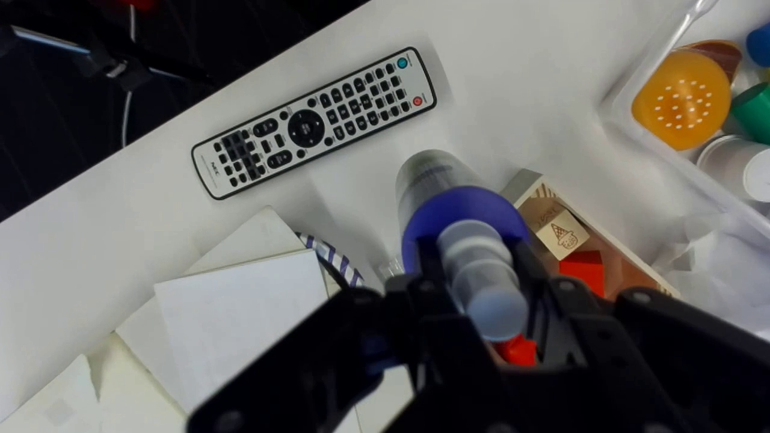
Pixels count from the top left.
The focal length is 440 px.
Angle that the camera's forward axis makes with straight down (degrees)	9
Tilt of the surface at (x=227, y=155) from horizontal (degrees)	2
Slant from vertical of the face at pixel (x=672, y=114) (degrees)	80
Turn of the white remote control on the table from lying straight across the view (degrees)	23
